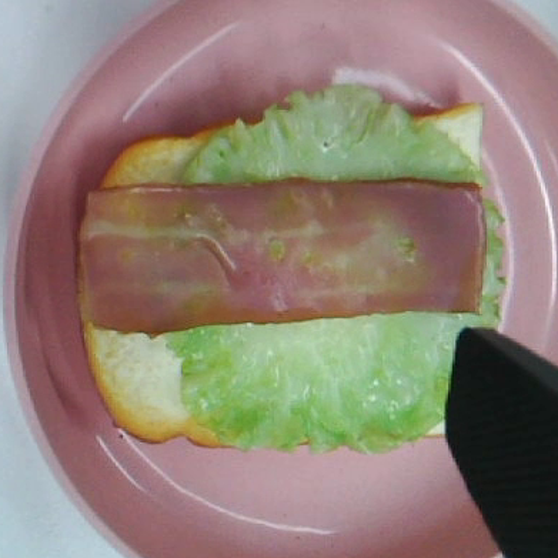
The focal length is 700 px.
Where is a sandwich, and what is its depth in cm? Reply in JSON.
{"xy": [286, 270], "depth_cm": 21.4}
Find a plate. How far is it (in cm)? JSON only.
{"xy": [276, 24], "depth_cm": 22.6}
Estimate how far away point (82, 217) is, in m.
0.222
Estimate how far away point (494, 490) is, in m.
0.107
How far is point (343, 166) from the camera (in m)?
0.216
